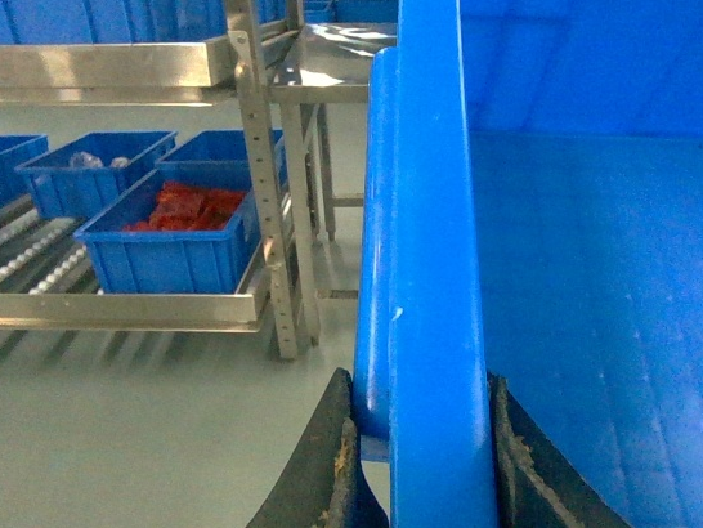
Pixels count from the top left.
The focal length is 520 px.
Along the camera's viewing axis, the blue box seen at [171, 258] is 114 centimeters out.
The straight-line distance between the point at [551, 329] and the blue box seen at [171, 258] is 102 centimeters.
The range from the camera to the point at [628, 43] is 23 centimeters.
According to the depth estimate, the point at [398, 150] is 10 centimeters from the camera.
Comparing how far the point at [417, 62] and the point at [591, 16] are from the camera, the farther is the point at [591, 16].
